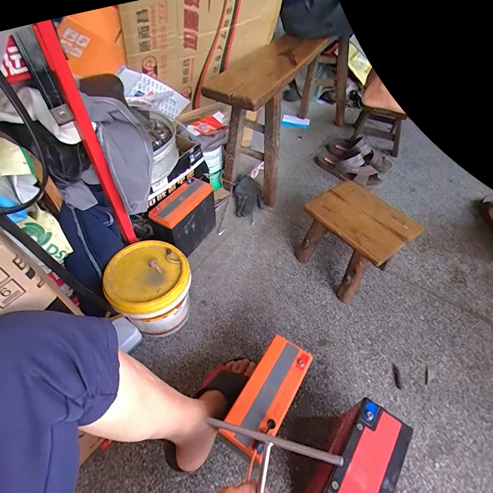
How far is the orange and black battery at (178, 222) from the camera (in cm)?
81.5
